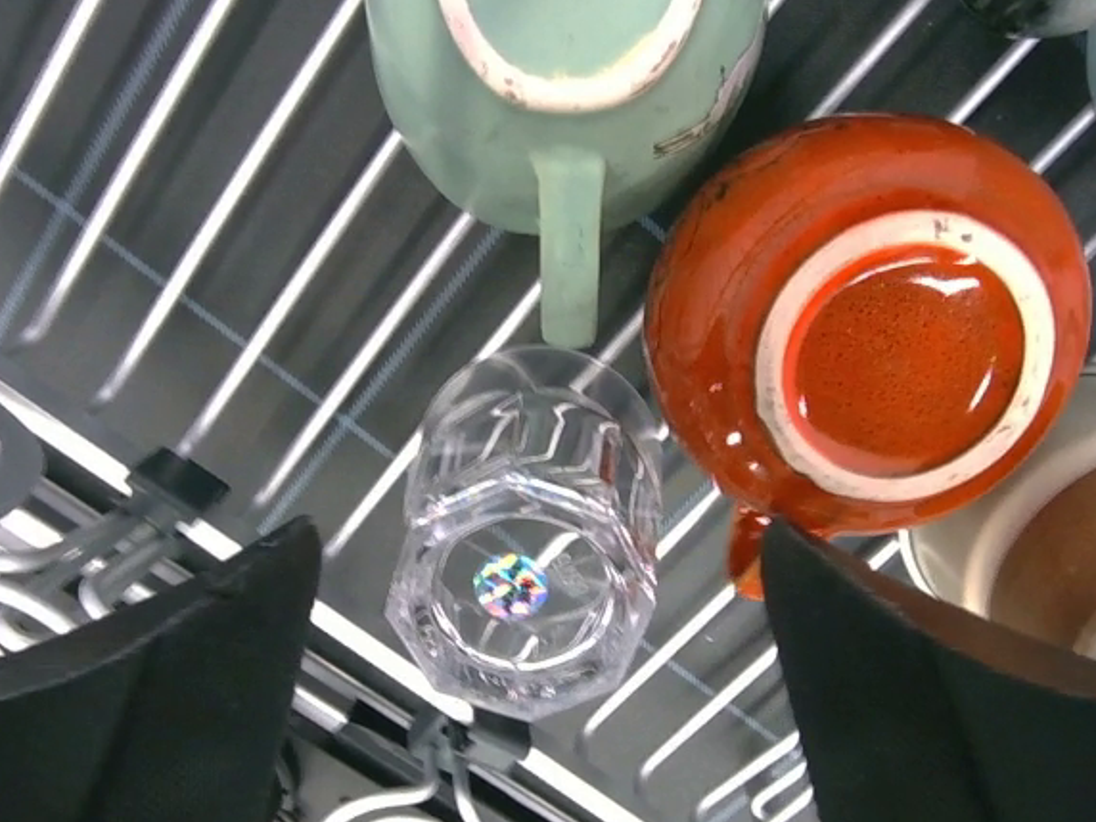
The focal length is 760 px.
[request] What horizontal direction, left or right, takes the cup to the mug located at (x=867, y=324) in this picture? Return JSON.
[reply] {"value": "right"}
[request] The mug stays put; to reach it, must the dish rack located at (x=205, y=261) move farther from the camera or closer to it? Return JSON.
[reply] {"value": "closer"}
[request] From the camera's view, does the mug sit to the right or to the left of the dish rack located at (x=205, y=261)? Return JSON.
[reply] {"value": "right"}
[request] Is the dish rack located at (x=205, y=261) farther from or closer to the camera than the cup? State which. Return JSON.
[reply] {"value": "farther"}
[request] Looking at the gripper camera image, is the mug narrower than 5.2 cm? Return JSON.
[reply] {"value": false}
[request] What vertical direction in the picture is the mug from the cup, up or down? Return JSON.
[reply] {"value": "up"}
